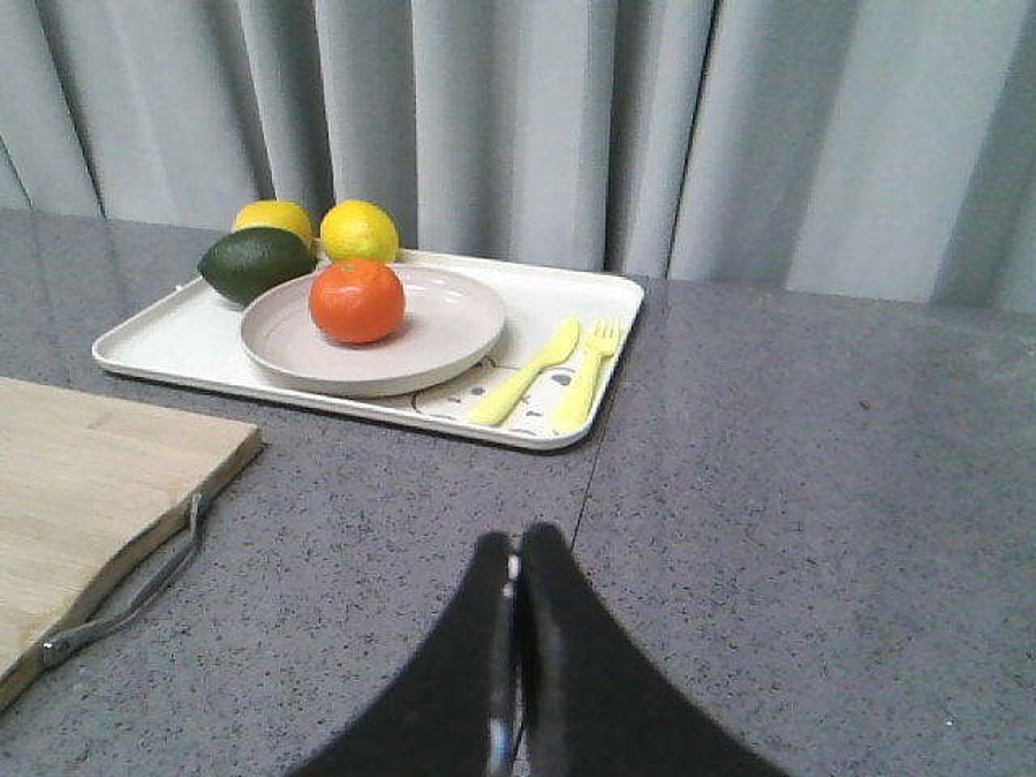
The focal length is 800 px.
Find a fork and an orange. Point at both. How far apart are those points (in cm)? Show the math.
Fork: pixel (606, 332), depth ~ 62.8 cm
Orange: pixel (358, 303), depth ~ 58.1 cm
Gap across the image ~ 18.7 cm
Depth gap = 62.8 - 58.1 = 4.7 cm
Distance = sqrt(gap across the image**2 + depth gap**2) = sqrt(18.7**2 + 4.7**2) = 19.3 cm
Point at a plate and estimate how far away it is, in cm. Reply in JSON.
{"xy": [455, 316], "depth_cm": 66.5}
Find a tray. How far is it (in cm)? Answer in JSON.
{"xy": [182, 340], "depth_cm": 62.5}
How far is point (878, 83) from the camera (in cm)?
65.2
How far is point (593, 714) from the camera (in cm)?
6.9
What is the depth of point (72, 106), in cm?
83.2
